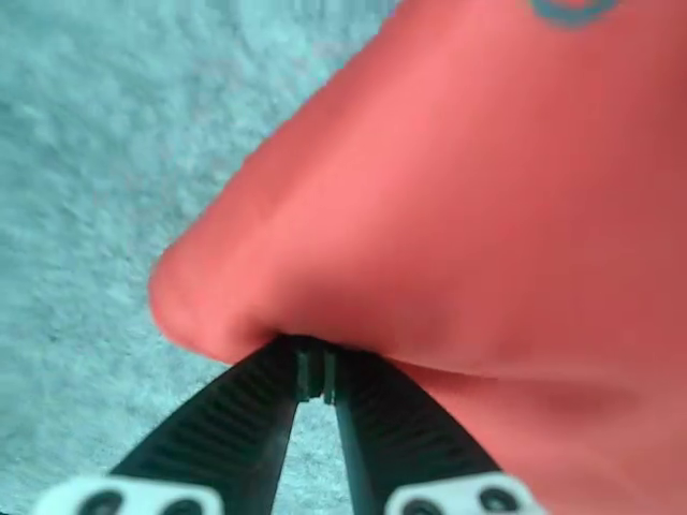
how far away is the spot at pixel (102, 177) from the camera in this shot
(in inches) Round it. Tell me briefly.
Estimated at 4 inches.

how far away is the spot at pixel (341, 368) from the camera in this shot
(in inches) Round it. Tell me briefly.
Estimated at 4 inches.

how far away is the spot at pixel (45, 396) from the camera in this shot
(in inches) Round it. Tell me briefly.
Estimated at 6 inches.

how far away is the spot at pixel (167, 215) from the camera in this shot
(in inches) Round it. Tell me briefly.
Estimated at 4 inches.

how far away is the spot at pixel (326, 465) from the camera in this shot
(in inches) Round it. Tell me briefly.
Estimated at 7 inches.

